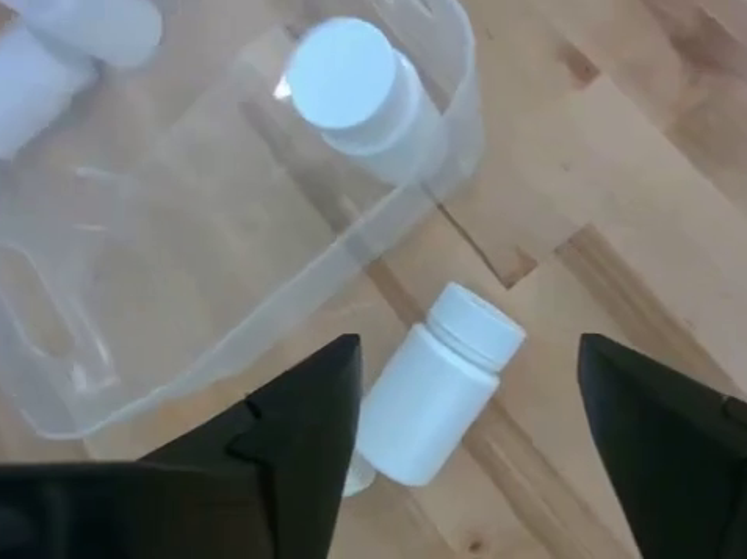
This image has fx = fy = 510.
(1) Say whether I should move up or down, in my camera's view, to point at the bottle seen at [428, 396]. Answer in a sentence.
Solution: It has to go down to point at the bottle seen at [428, 396].
(2) Please report the distance between the fingertips and the white cap seen at [470, 324]. Roughly is fine. Tell me briefly.
Solution: Close to 7 centimetres.
(3) Which direction, left or right, aligns the end effector with the bottle seen at [428, 396]? Tell me briefly.
Solution: Left, no doubt.
(4) What's the approach-axis offset to the bottle seen at [428, 396] from the fingertips? Roughly is fine. Tell me briefly.
Solution: 6 centimetres or so.
